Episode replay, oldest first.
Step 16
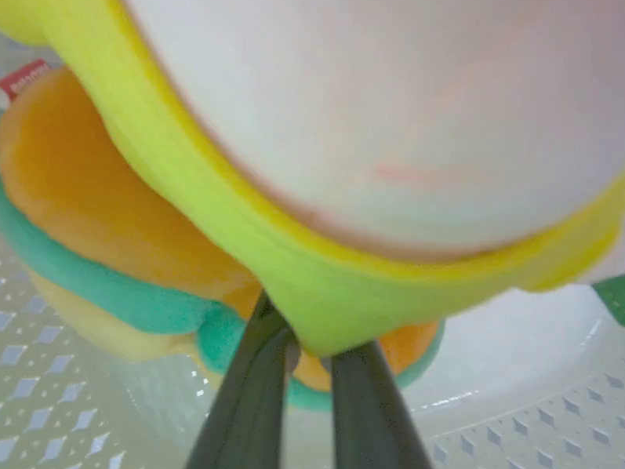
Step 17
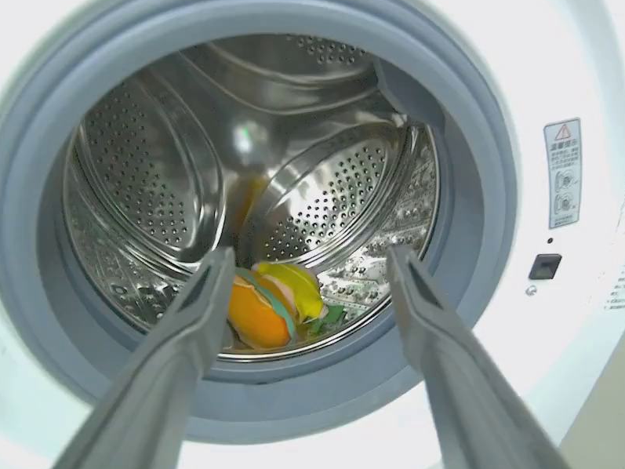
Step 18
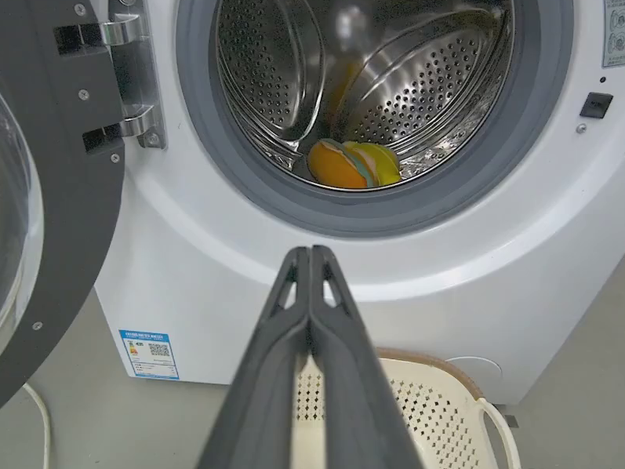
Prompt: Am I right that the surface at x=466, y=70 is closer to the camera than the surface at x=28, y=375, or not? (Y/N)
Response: N

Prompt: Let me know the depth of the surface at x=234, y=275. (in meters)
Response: Roughly 0.452 m

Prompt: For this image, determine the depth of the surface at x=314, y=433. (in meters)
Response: Roughly 0.549 m

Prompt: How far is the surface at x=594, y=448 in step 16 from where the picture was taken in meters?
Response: Roughly 0.145 m

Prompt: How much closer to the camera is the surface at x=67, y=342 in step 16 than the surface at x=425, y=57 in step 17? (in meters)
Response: 0.049 m

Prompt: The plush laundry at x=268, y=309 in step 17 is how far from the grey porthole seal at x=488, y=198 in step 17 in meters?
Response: Roughly 0.335 m

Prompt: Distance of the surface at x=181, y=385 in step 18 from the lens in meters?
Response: Roughly 0.612 m

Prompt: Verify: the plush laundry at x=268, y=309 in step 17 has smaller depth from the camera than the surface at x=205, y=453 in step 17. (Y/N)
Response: N

